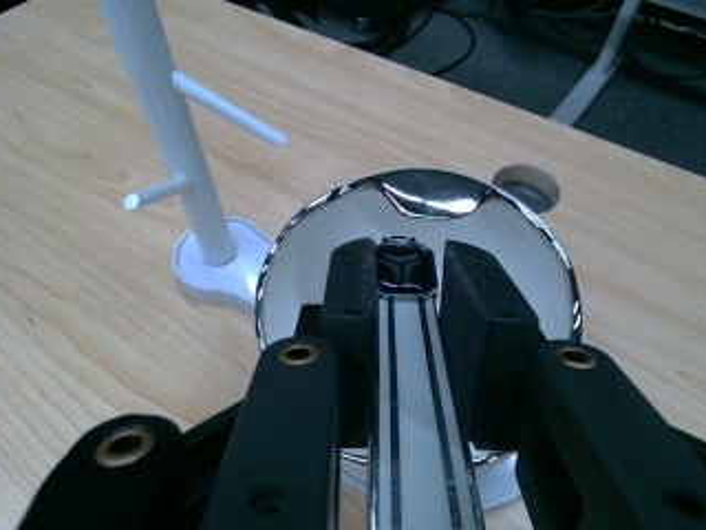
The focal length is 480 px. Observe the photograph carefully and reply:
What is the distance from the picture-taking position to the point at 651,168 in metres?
0.359

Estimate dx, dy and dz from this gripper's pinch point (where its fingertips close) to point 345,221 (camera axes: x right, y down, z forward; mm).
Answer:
(-16, -26, 103)

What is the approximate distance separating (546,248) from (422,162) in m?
0.190

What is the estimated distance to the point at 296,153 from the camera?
1.240 ft

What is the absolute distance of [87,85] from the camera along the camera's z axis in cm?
43.5

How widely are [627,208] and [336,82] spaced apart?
0.262 m

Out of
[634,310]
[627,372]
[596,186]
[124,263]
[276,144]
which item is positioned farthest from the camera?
[596,186]

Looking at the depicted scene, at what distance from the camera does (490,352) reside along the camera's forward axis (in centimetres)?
7.5

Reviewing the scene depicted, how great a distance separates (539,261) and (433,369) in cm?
13.1

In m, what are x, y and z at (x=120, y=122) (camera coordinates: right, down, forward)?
(-0.193, -0.119, 0.404)

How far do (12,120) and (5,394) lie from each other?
0.834 ft

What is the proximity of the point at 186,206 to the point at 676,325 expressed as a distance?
0.294 m

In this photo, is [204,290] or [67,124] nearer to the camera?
[204,290]

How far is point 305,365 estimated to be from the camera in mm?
70

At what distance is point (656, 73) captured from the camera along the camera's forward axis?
4.890ft

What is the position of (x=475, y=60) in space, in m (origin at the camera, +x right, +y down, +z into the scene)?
(0.396, -0.658, 1.527)

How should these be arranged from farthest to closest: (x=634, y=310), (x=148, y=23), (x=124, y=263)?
(x=124, y=263) > (x=634, y=310) > (x=148, y=23)

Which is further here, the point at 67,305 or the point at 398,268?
the point at 67,305

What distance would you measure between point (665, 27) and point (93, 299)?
1.951 meters

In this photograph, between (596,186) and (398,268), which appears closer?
(398,268)

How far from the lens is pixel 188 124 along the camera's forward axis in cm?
22.4

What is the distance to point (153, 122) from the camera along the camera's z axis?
21.6 centimetres

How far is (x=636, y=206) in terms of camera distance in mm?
337

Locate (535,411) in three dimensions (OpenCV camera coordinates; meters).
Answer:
(0.028, 0.022, 0.072)

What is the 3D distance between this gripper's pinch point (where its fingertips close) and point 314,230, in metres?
0.105

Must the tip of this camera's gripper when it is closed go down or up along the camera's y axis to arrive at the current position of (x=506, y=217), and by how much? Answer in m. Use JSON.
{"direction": "up", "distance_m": 0.027}

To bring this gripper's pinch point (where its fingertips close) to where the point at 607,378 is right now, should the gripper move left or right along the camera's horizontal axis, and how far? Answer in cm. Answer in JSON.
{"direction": "right", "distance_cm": 2.3}
